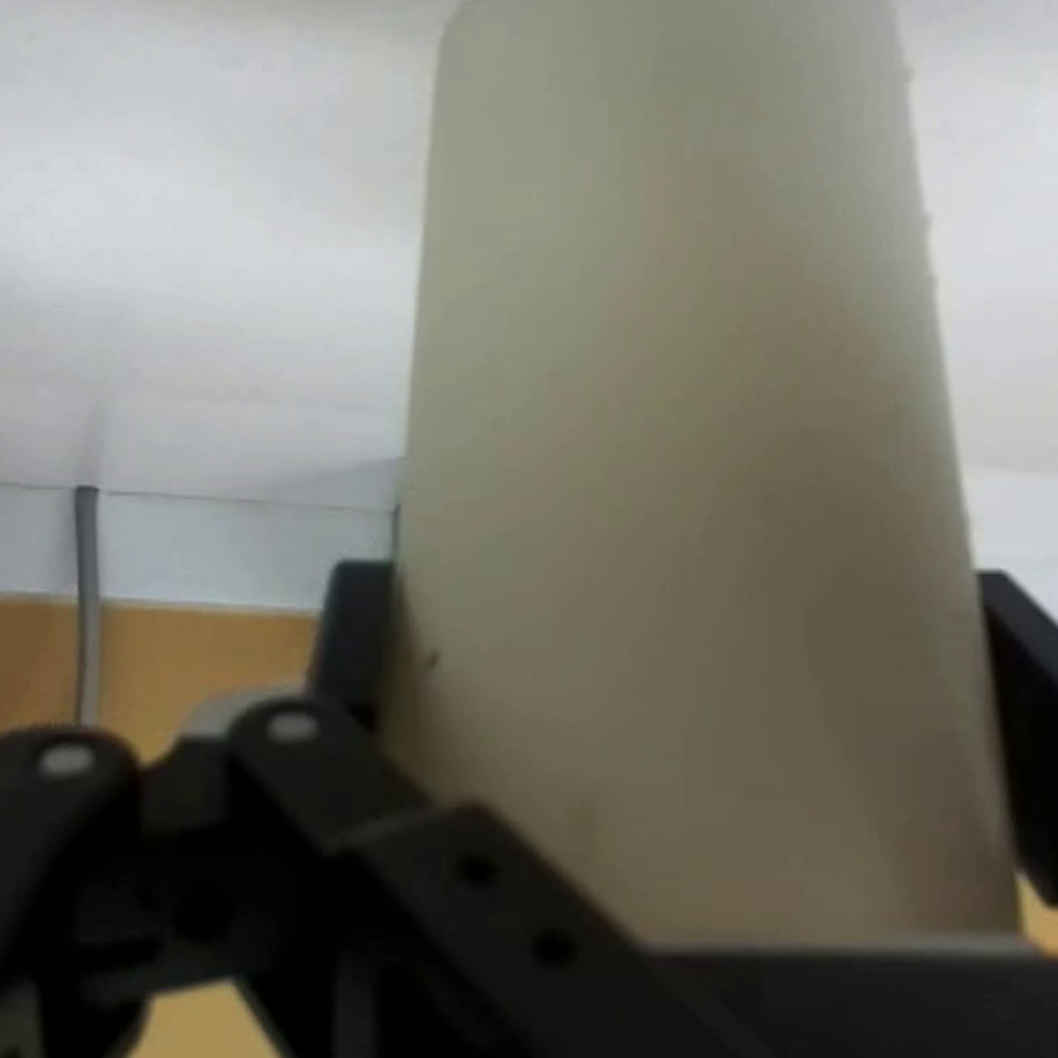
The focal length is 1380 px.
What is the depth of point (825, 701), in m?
0.130
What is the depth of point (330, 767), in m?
0.115
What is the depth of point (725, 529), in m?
0.136
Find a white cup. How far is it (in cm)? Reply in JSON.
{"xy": [686, 364], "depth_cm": 14.3}
